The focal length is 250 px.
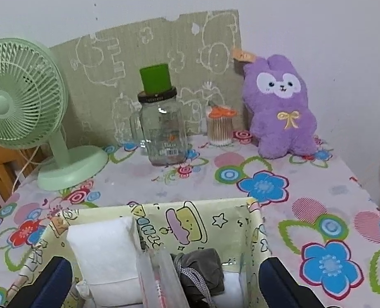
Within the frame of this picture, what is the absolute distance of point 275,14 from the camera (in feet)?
1.547

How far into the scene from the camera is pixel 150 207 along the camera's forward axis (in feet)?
0.709

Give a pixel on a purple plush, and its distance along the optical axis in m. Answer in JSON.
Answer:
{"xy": [281, 110], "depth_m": 0.441}

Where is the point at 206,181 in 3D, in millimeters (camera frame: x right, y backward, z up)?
(27, -418, -45)

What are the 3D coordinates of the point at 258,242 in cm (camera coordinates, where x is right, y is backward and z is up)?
(5.0, -16.8, -6.1)

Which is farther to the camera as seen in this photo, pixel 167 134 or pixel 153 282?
pixel 167 134

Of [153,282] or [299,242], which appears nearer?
[153,282]

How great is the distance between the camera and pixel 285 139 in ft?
1.435

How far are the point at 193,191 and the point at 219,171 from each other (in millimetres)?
68

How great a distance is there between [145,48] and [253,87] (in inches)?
9.54

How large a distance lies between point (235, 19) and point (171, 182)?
14.52 inches

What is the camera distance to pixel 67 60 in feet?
1.710

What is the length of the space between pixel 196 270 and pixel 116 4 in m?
0.530

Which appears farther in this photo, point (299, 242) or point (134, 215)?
point (299, 242)

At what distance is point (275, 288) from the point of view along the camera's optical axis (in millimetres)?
89

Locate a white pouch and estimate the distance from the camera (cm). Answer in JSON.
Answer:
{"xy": [105, 259], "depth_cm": 19.8}

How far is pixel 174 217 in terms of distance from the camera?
0.216m

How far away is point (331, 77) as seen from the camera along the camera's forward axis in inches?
20.62

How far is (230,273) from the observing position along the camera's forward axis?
0.778 ft

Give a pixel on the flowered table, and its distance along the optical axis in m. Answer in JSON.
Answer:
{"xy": [310, 192], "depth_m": 0.354}

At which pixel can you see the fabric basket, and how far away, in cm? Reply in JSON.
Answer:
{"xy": [261, 238], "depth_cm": 16.9}

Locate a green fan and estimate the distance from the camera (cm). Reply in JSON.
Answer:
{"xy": [14, 102], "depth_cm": 33.3}
